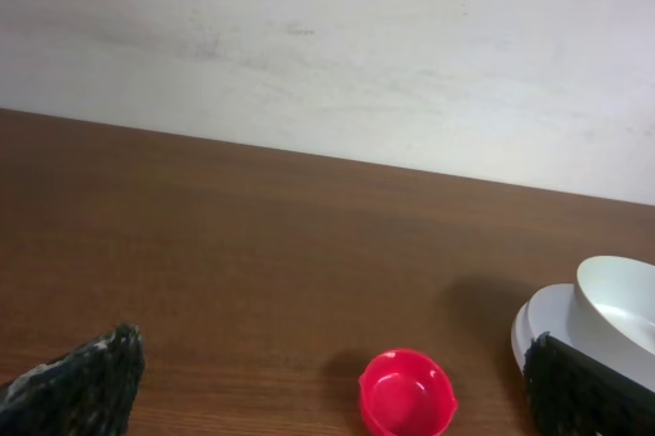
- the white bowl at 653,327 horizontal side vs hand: right
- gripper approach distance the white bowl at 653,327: 17.9 centimeters
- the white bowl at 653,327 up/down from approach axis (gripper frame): down 15.4 centimeters
